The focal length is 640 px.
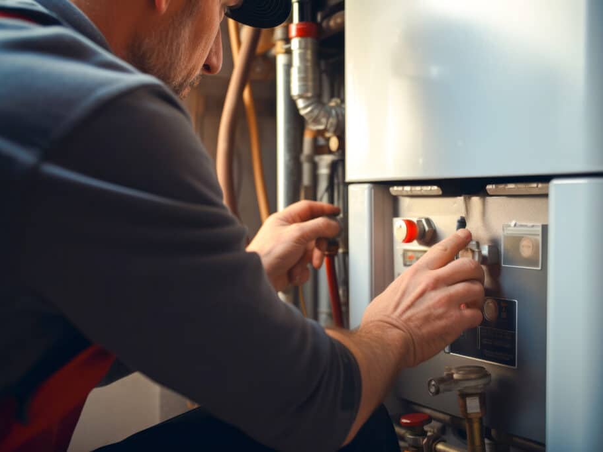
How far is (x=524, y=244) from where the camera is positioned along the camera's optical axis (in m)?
0.82

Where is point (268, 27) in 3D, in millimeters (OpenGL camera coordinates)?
(-55, 331, -1064)

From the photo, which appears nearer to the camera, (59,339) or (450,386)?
(59,339)

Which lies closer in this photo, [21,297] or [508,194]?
[21,297]

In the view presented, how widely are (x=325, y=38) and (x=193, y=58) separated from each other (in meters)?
0.57

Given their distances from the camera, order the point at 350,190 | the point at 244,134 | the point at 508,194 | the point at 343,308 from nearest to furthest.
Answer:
the point at 508,194 < the point at 350,190 < the point at 343,308 < the point at 244,134

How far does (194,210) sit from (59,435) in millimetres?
385

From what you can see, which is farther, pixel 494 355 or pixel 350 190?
pixel 350 190

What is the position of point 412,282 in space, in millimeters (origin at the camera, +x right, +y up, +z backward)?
(139, -71, -799)

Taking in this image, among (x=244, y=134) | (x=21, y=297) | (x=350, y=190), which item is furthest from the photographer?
(x=244, y=134)

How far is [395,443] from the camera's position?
2.85 feet

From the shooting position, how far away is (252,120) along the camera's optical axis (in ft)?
4.96

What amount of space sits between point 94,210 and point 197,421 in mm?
469

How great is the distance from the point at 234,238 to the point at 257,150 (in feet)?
3.24

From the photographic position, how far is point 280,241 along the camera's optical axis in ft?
3.55

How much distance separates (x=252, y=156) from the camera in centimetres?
165

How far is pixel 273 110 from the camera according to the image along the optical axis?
169 centimetres

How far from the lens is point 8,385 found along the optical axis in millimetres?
540

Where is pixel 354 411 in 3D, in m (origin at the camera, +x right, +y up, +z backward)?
(0.05, -0.19, -0.65)

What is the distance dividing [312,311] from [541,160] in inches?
33.7

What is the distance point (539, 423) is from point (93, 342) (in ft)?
1.92

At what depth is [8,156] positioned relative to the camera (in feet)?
1.49

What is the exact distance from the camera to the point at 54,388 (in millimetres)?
561
